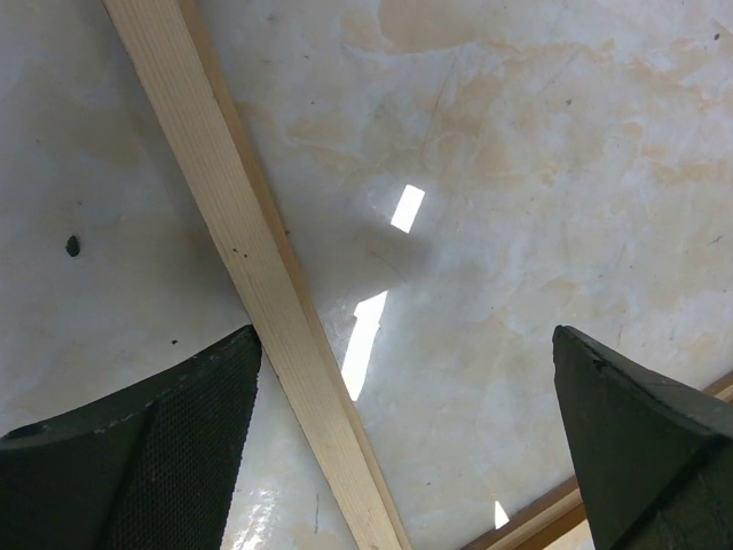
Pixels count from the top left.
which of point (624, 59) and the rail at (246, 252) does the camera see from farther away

Point (624, 59)

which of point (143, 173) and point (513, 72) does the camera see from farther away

Point (513, 72)

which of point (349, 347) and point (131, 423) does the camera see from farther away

Point (349, 347)

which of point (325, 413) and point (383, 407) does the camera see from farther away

Point (383, 407)

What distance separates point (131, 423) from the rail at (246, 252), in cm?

Approx. 6.4 centimeters

